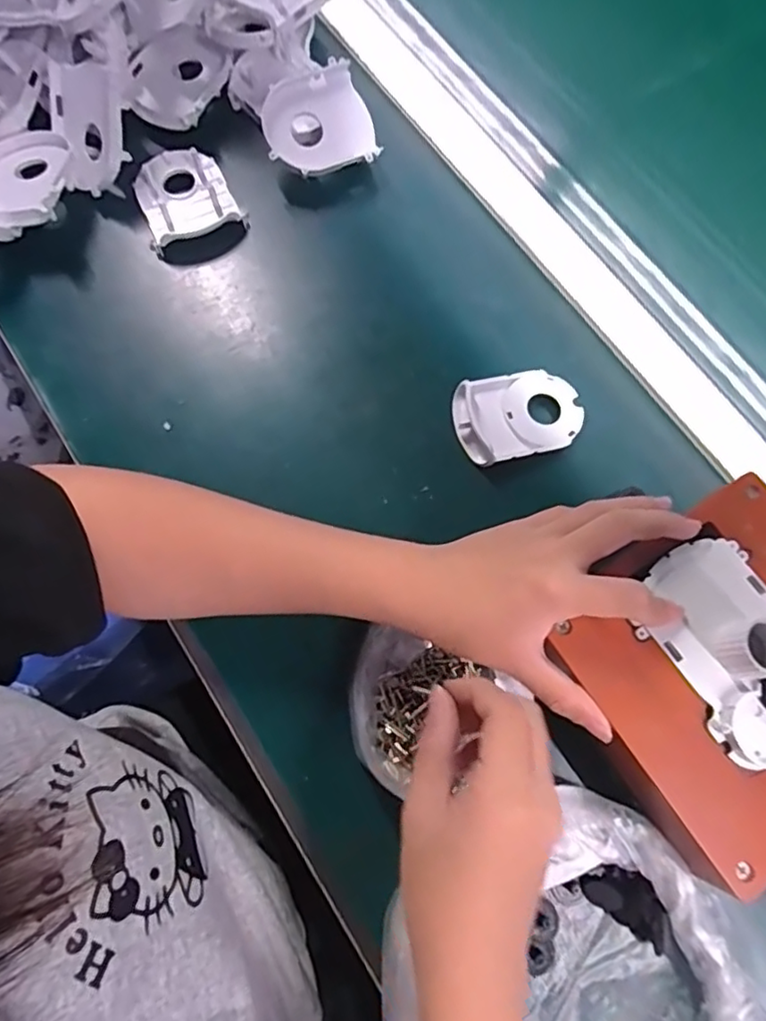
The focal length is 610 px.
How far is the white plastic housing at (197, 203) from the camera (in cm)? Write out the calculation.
Edges: (166, 150), (198, 238)
True span ~ 6.9 cm
Span in pixels = sqrt((198 - 166)**2 + (238 - 150)**2) = 94 px
Distance = focal length * true span / span in pixels = 610 * 6.9 / 94 = 44.8 cm
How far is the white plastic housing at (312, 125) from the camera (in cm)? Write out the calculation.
Edges: (301, 74), (331, 172)
True span ~ 7.7 cm
Span in pixels = sqrt((331 - 301)**2 + (172 - 74)**2) = 102 px
Distance = focal length * true span / span in pixels = 610 * 7.7 / 102 = 46.0 cm
